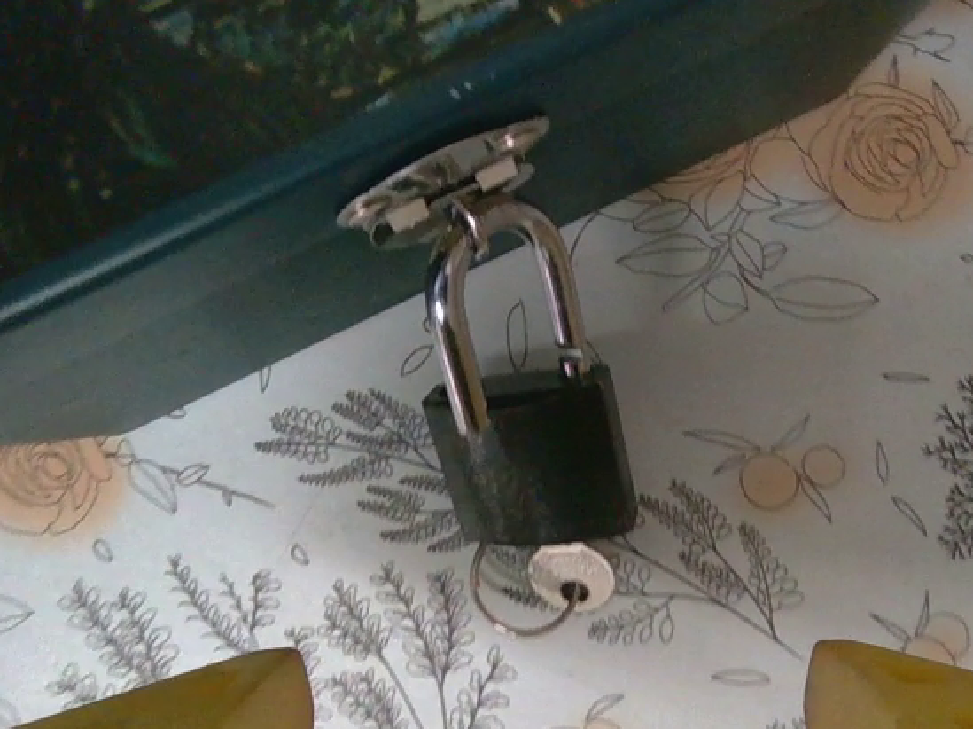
<question>Identify whether the painted tin seen at 245,258 is left or right of the gripper in the image.</question>
<answer>left</answer>
<question>Is the gripper going to be short of the small silvery key seen at 564,573 even after moving 4 inches in the direction it points? Write 1 for yes and 0 for no.</question>
<answer>0</answer>
<question>What distance lies between the shiny hasp seen at 443,167 and the tips of the gripper (inches)? Just the number.</question>
<answer>2.6</answer>
<question>To get the tool pointing straight at the padlock seen at 530,456, which way do I go and by how much (inches)? Just the number. Count left and down as positive.</question>
<answer>0.2, -0.8</answer>
